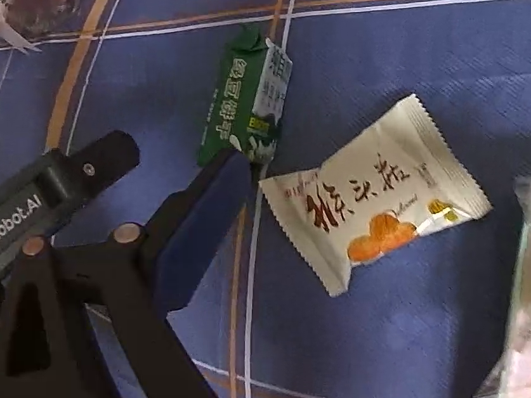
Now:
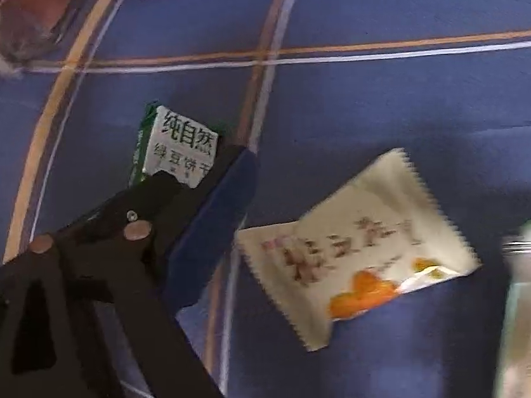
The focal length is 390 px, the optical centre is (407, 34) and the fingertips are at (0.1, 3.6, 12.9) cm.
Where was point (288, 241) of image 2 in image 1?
[310, 188]
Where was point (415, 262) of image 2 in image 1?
[431, 205]
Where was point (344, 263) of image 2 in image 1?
[363, 207]
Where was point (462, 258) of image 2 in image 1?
[475, 201]
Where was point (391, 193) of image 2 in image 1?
[407, 138]
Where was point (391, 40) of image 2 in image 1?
out of view
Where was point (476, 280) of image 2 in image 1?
[488, 223]
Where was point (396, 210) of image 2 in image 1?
[412, 154]
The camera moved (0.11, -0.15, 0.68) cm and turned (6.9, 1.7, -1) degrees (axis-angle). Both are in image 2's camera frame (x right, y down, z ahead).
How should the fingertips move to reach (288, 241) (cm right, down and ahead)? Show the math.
Same point in image 1: (310, 188)
Lens distortion: too large to triangulate
Depth ~ 14.8 cm
Right of the camera ~ -5.2 cm
Down from the camera ~ 9.1 cm
Offset = (right, down, depth) - fingertips = (-5.2, 9.1, 14.8) - (0.1, 3.6, 12.9) = (-5.3, 5.5, 1.9) cm
Would the fingertips close on that exact spot? no
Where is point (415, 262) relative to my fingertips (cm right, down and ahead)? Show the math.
Same point in image 1: (431, 205)
Lens distortion: too large to triangulate
Depth ~ 13.9 cm
Right of the camera ~ 0.4 cm
Down from the camera ~ 9.3 cm
Offset = (right, down, depth) - fingertips = (0.4, 9.3, 13.9) - (0.1, 3.6, 12.9) = (0.3, 5.7, 1.0) cm
Would the fingertips close on that exact spot? no
